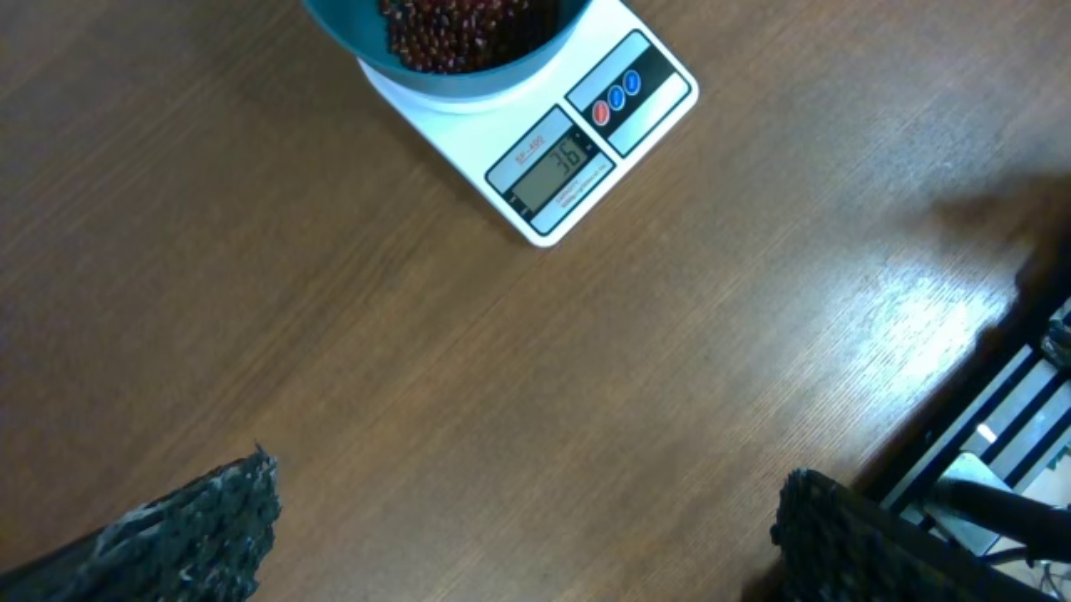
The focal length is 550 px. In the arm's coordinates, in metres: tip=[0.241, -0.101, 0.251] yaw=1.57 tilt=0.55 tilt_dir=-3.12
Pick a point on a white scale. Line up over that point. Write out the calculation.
White scale: pixel (544, 142)
Where the gripper would land: (539, 391)
Error right in the picture ≈ 0.002 m
Error up in the picture ≈ 0.159 m
Picture right, in the arm's axes = (cos(yaw), sin(yaw)) = (cos(1.57), sin(1.57)) = (0.001, 1.000)
Picture up, in the arm's axes = (-sin(yaw), cos(yaw)) = (-1.000, 0.001)
Move = error right · picture right + error up · picture up = 0.002 · (0.001, 1.000) + 0.159 · (-1.000, 0.001) = (-0.159, 0.002) m
New position = tip + move = (0.241, -0.101) + (-0.159, 0.002) = (0.082, -0.099) m
Distance to move = √((-0.159)² + 0.002²) = 0.159 m
Lined up already (within 0.02 m)? 0.159 ≥ 0.02, so no
